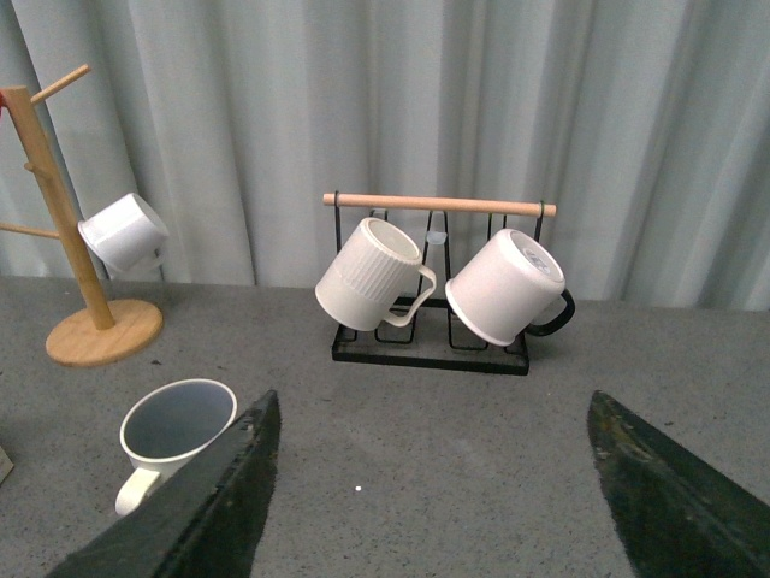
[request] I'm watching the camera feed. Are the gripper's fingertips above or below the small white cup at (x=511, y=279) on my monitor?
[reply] below
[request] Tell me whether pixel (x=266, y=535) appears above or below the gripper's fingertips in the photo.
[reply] below
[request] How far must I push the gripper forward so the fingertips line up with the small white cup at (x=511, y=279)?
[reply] 0.322 m
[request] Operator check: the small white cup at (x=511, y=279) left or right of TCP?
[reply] right
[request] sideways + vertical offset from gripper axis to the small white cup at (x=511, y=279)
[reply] 0.110 m to the right, 0.144 m down
